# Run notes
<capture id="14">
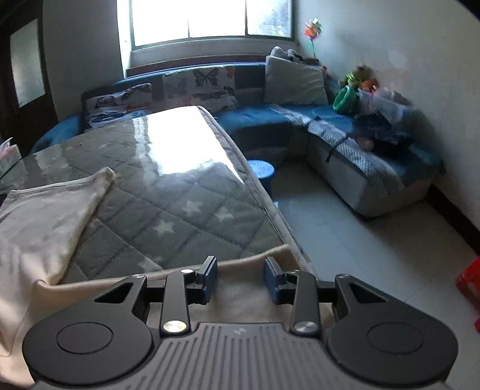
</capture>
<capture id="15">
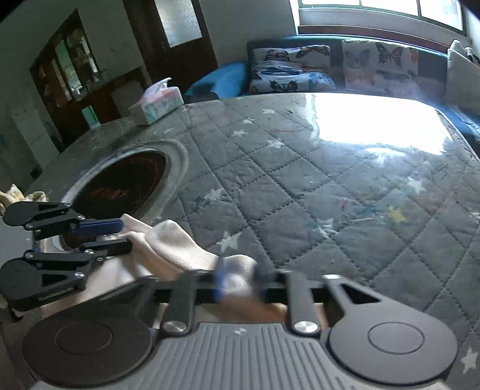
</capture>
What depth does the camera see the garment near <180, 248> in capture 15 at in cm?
About 17.0 cm
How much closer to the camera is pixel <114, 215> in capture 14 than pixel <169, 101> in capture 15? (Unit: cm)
28.3 cm
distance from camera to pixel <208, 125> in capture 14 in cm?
About 44.9 cm
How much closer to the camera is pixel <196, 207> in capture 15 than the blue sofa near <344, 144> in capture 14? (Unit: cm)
90.0 cm
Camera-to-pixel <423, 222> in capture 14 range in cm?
About 110.8 cm
